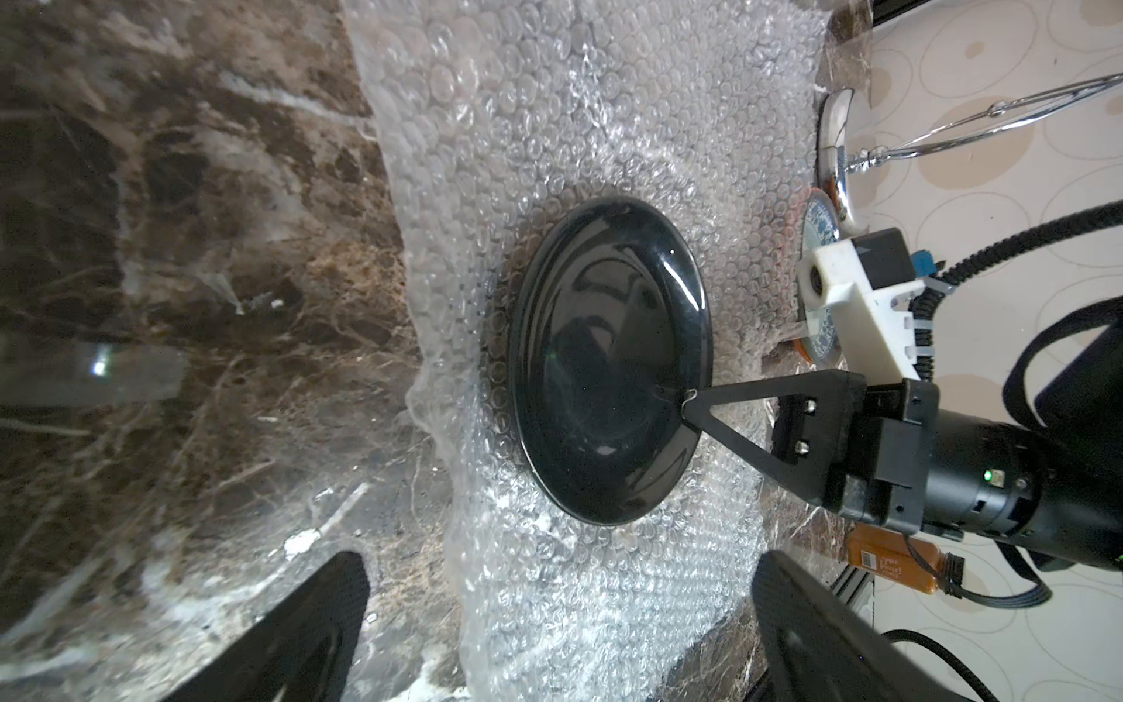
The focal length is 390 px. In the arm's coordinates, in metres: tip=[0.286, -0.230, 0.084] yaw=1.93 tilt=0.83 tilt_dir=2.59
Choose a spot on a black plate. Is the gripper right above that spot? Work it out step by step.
Black plate: at (610, 352)
Where the gripper would land: (431, 492)
Gap right in the image ≈ 0.096 m
Gap up in the image ≈ 0.050 m
Image right, in the arm's axes = (cos(yaw), sin(yaw)) = (cos(1.93), sin(1.93)) = (-0.352, 0.936)
Image up, in the arm's axes = (-sin(yaw), cos(yaw)) = (-0.936, -0.352)
Move = gap right × image right + gap up × image up = 0.096 × (-0.352, 0.936) + 0.050 × (-0.936, -0.352) = (-0.081, 0.072) m
New position = tip + move = (0.286, -0.230) + (-0.081, 0.072) = (0.205, -0.158) m
Length of the move = √((-0.081)² + 0.072²) = 0.108 m
Lined up (within 0.02 m)? 0.108 ≥ 0.02, so no
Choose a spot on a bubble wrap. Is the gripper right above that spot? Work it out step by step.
Bubble wrap: at (544, 106)
Where the gripper would land: (431, 492)
Gap right in the image ≈ 0.052 m
Gap up in the image ≈ 0.156 m
Image right, in the arm's axes = (cos(yaw), sin(yaw)) = (cos(1.93), sin(1.93)) = (-0.352, 0.936)
Image up, in the arm's axes = (-sin(yaw), cos(yaw)) = (-0.936, -0.352)
Move = gap right × image right + gap up × image up = 0.052 × (-0.352, 0.936) + 0.156 × (-0.936, -0.352) = (-0.164, -0.006) m
New position = tip + move = (0.286, -0.230) + (-0.164, -0.006) = (0.122, -0.236) m
Length of the move = √((-0.164)² + (-0.006)²) = 0.164 m
Lined up (within 0.02 m)? 0.164 ≥ 0.02, so no
